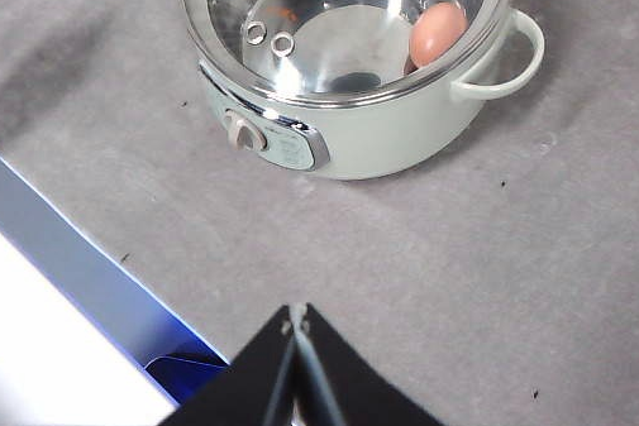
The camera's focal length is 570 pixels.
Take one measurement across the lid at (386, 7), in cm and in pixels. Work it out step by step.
Actual span ≈ 22.5 cm
Endpoints: (185, 7), (505, 7)
Apparent span = 505 - 185 = 320 px
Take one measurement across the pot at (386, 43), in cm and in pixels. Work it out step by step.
Actual span ≈ 23.8 cm
Endpoints: (195, 43), (543, 43)
Apparent span = 543 - 195 = 348 px
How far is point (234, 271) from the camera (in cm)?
48.1
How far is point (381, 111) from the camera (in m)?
0.376
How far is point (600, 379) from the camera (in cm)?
41.1
